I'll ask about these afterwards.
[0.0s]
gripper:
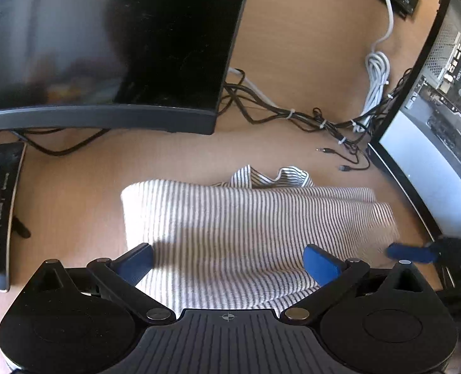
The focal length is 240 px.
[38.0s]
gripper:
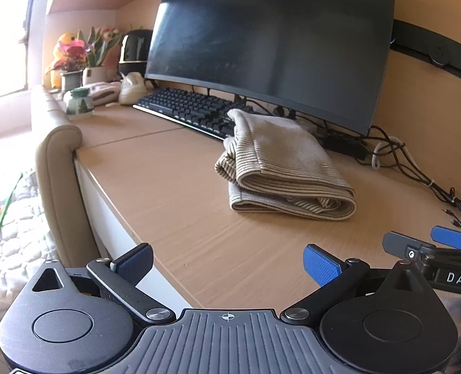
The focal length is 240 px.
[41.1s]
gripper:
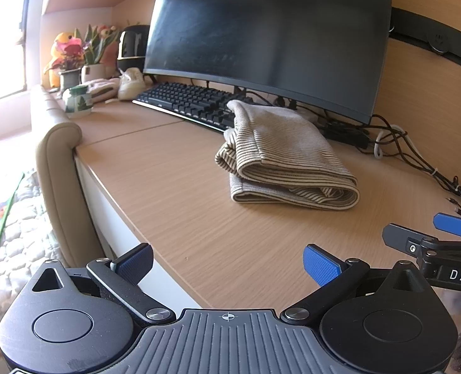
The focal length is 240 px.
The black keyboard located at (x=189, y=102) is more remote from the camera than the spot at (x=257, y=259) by 302mm.
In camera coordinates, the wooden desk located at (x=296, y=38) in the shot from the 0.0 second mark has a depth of 301mm.
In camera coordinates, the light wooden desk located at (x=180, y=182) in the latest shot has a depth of 267mm.
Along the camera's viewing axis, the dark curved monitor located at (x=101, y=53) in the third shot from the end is 112mm out.
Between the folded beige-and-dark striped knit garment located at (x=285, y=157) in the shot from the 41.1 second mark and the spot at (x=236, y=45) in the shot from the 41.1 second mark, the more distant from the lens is the spot at (x=236, y=45) in the shot from the 41.1 second mark.
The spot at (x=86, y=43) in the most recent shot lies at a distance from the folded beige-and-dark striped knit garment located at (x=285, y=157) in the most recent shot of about 951mm.
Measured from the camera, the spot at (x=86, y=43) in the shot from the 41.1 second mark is 684mm away.
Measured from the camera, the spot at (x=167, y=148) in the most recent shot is 338mm away.
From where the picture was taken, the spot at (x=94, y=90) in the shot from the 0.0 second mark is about 124mm away.
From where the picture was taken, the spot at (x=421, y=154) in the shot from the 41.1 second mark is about 407mm away.
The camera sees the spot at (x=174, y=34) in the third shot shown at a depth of 531mm.
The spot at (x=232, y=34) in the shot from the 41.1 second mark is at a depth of 436mm.
